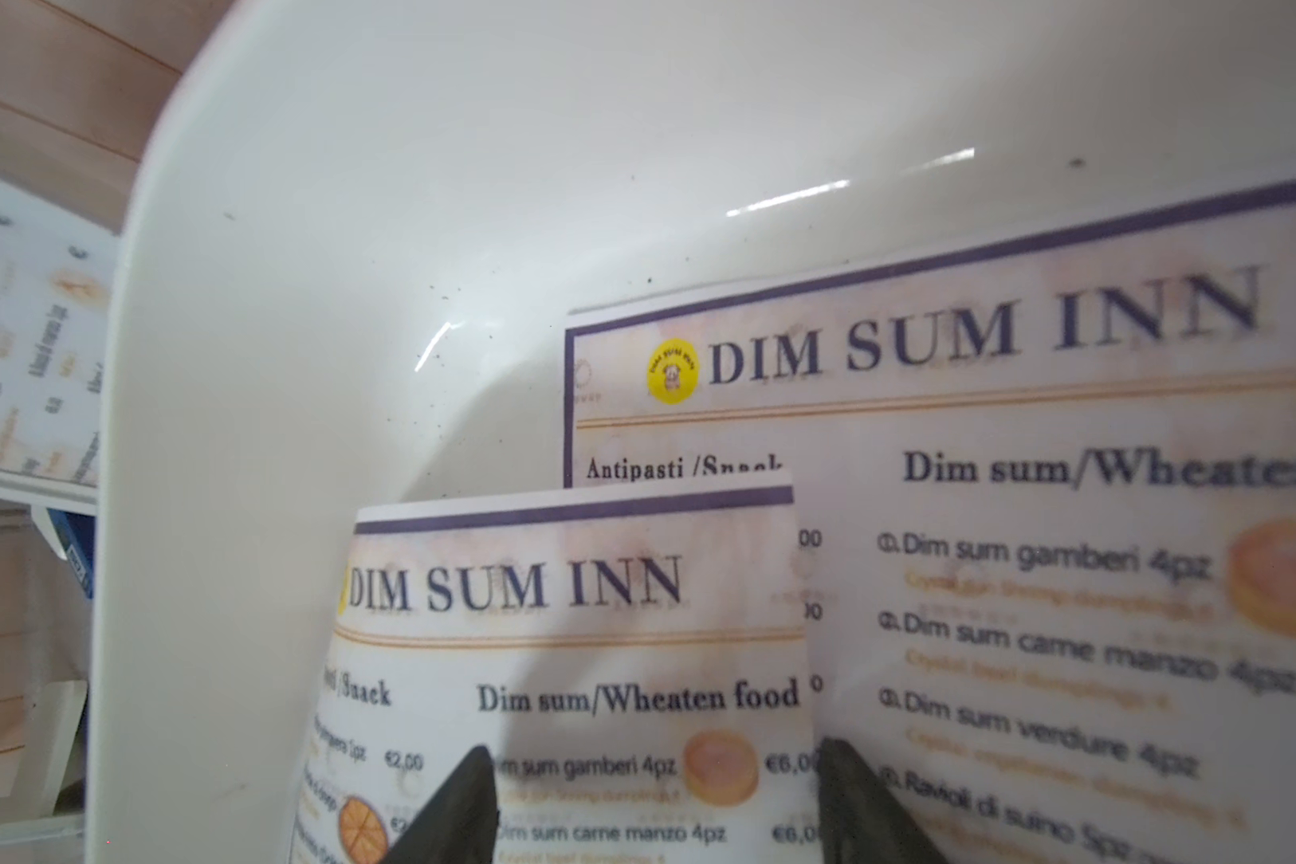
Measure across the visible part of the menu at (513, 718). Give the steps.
Real size ≈ 10.6 cm
Edge pixels: (312, 722), (810, 713)
Size in pixels = √((810 - 312)² + (722 - 713)²) = 498 px
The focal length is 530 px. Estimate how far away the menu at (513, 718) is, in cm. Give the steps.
Distance from the camera = focal length × real size / size in pixels = 530 × 10.6 / 498 = 11.3 cm
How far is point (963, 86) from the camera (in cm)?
8.3
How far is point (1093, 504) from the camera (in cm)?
8.2
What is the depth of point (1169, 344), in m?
0.074
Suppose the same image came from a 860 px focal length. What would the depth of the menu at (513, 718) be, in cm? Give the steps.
Distance from the camera = focal length × real size / size in pixels = 860 × 10.6 / 498 = 18.3 cm
